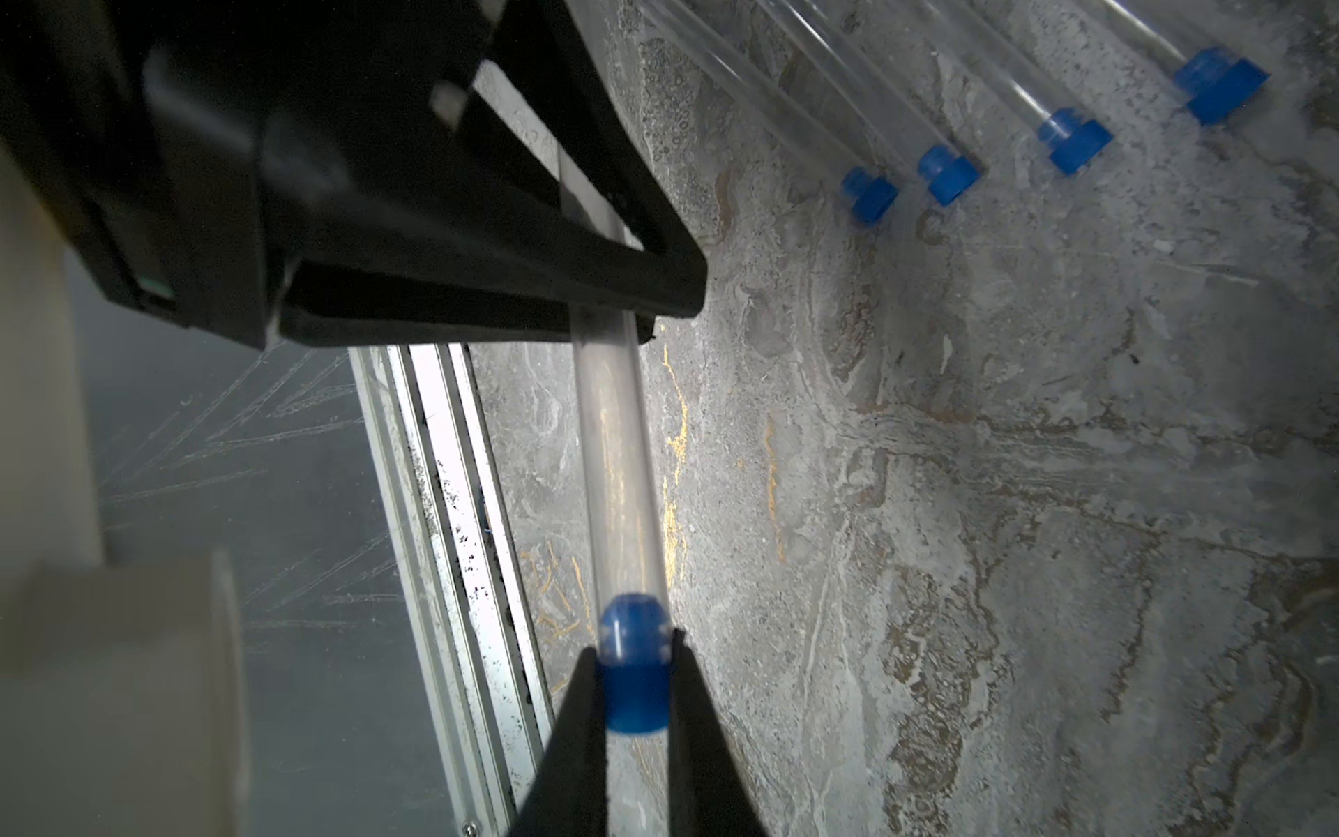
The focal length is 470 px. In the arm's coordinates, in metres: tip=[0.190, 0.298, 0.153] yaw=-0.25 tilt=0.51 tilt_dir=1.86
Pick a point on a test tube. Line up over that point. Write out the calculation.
Test tube: pixel (872, 88)
Where the gripper would land: (733, 511)
Offset right in the image ≈ 0.059 m
Offset up in the image ≈ 0.179 m
Image right, in the arm's axes = (cos(yaw), sin(yaw)) = (cos(-0.25), sin(-0.25)) = (0.969, -0.247)
Image up, in the arm's axes = (-sin(yaw), cos(yaw)) = (0.247, 0.969)
Move = offset right * image right + offset up * image up = 0.059 * (0.969, -0.247) + 0.179 * (0.247, 0.969) = (0.101, 0.159) m
New position = tip + move = (0.190, 0.298) + (0.101, 0.159) = (0.291, 0.457) m
Distance to move = sqrt(0.101^2 + 0.159^2) = 0.188 m
Lined up to begin with (within 0.02 m)? 0.188 >= 0.02, so no
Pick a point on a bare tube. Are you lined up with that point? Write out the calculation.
Bare tube: pixel (1048, 109)
Where the gripper would land: (733, 511)
Offset right in the image ≈ 0.124 m
Offset up in the image ≈ 0.161 m
Image right, in the arm's axes = (cos(yaw), sin(yaw)) = (cos(-0.25), sin(-0.25)) = (0.969, -0.247)
Image up, in the arm's axes = (-sin(yaw), cos(yaw)) = (0.247, 0.969)
Move = offset right * image right + offset up * image up = 0.124 * (0.969, -0.247) + 0.161 * (0.247, 0.969) = (0.160, 0.125) m
New position = tip + move = (0.190, 0.298) + (0.160, 0.125) = (0.350, 0.423) m
Distance to move = sqrt(0.160^2 + 0.125^2) = 0.203 m
Lined up (within 0.02 m)? 0.203 >= 0.02, so no
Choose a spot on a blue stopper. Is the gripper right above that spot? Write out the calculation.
Blue stopper: pixel (867, 187)
Where the gripper would land: (733, 511)
Offset right in the image ≈ 0.056 m
Offset up in the image ≈ 0.136 m
Image right, in the arm's axes = (cos(yaw), sin(yaw)) = (cos(-0.25), sin(-0.25)) = (0.969, -0.247)
Image up, in the arm's axes = (-sin(yaw), cos(yaw)) = (0.247, 0.969)
Move = offset right * image right + offset up * image up = 0.056 * (0.969, -0.247) + 0.136 * (0.247, 0.969) = (0.088, 0.118) m
New position = tip + move = (0.190, 0.298) + (0.088, 0.118) = (0.278, 0.416) m
Distance to move = sqrt(0.088^2 + 0.118^2) = 0.147 m
Lined up (within 0.02 m)? 0.147 >= 0.02, so no
